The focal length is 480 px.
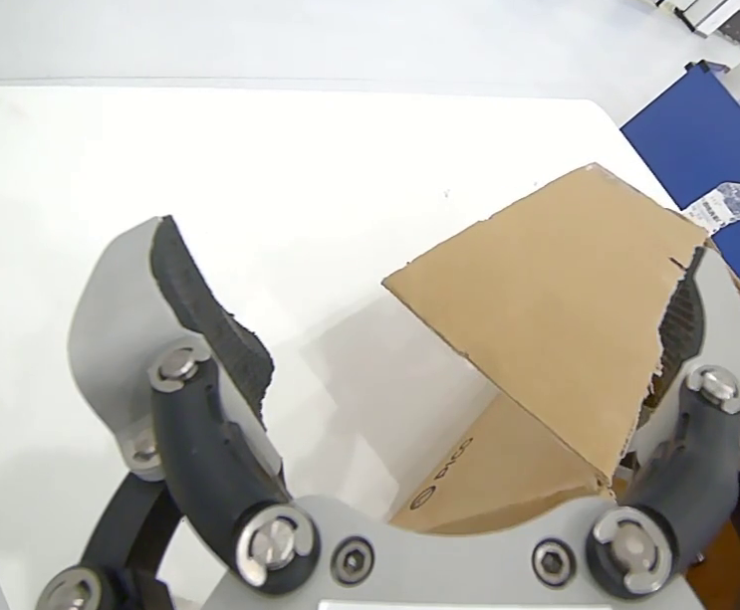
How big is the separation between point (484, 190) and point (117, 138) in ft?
1.13

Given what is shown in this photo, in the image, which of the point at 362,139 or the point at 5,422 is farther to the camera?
the point at 362,139

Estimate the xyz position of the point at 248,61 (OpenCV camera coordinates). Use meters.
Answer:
(-0.355, -0.695, 1.340)

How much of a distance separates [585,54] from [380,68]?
2.12 meters

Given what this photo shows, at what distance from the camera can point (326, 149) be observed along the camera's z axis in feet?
1.36

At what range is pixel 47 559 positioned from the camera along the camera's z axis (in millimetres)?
228

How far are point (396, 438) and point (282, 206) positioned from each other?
0.607 feet

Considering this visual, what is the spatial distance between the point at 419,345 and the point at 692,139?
102.6 centimetres

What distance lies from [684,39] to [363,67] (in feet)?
18.70

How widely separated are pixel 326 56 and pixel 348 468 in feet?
5.03

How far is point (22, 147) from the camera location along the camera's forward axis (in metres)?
0.29

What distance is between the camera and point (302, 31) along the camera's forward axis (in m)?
1.52

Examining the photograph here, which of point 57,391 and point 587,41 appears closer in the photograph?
point 57,391

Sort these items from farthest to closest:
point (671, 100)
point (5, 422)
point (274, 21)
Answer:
point (274, 21) → point (671, 100) → point (5, 422)

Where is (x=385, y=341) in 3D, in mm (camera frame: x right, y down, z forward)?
(12, 26, 360)

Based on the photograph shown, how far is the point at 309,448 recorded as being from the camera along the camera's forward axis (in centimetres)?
30.2

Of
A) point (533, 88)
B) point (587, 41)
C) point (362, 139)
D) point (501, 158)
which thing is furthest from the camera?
point (587, 41)

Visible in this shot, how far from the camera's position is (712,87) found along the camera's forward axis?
92.0 cm

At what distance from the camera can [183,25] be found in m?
1.27

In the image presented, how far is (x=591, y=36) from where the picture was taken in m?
3.19

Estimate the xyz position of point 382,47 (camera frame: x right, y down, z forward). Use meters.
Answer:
(0.037, -0.986, 1.728)

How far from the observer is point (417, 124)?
0.50m
